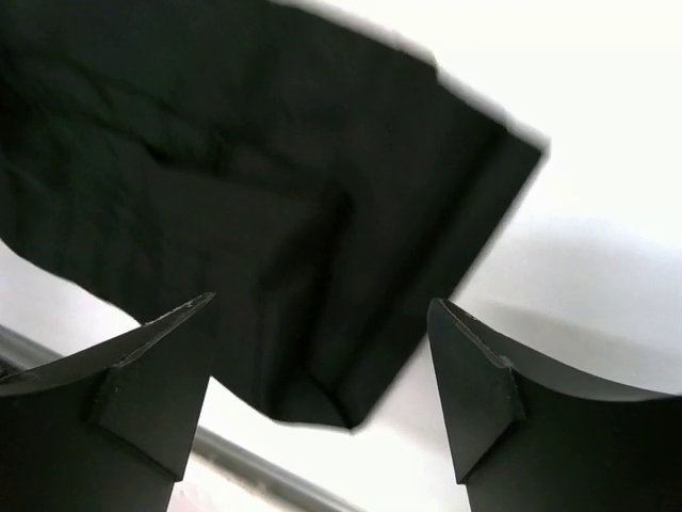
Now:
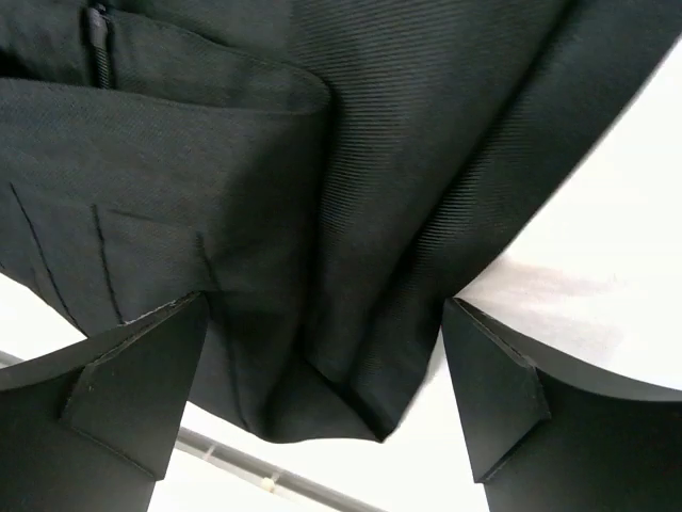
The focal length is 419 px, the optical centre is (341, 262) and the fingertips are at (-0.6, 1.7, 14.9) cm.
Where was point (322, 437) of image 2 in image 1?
[310, 422]
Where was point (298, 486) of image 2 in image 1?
[285, 491]
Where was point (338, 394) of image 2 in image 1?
[323, 391]
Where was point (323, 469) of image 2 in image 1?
[312, 467]
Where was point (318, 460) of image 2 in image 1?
[307, 456]
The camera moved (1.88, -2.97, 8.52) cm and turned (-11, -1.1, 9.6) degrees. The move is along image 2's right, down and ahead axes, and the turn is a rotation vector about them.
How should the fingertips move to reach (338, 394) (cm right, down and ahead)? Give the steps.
In image 1: (323, 391)
Lens distortion: small
Corrected for the turn = (323, 391) rotated by (11, 1.1, -9.6) degrees = (346, 308)
Disparity in y = 308 − 394 = -86 px
Pixels from centre = 308 − 262 = 46 px
Depth = (focal length × move down − pixels from centre × move ahead) / disparity = (419 × (-2.97) − 46 × 8.52) / (-86) = (-1244.43 − 391.92) / (-86) = -1636.35 / (-86) = 19.0 cm
Right of the camera = (x − centre x) × depth / focal length = (338 − 341) × 19.0 / 419 = -0.1 cm
Down from the camera = (y − centre y) × depth / focal length = (394 − 262) × 19.0 / 419 = 6.0 cm
From the fingertips = (right, down, depth) − fingertips = (-0.1, 6.0, 19.0) − (-0.6, 1.7, 14.9) = (0.5, 4.3, 4.1) cm
Would closing now pinch that exact spot? no
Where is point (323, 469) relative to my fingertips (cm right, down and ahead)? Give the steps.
In image 1: (312, 467)
Lens distortion: small
Corrected for the turn = (312, 467) rotated by (11, 1.1, -9.6) degrees = (348, 376)
Disparity in y = 376 − 469 = -93 px
Pixels from centre = 376 − 262 = 114 px
Depth = (focal length × move down − pixels from centre × move ahead) / disparity = (419 × (-2.97) − 114 × 8.52) / (-93) = (-1244.43 − 971.28) / (-93) = -2215.71 / (-93) = 23.8 cm
Right of the camera = (x − centre x) × depth / focal length = (323 − 341) × 23.8 / 419 = -1.0 cm
Down from the camera = (y − centre y) × depth / focal length = (469 − 262) × 23.8 / 419 = 11.8 cm
From the fingertips = (right, down, depth) − fingertips = (-1.0, 11.8, 23.8) − (-0.6, 1.7, 14.9) = (-0.4, 10.1, 8.9) cm
Would closing now pinch that exact spot? no
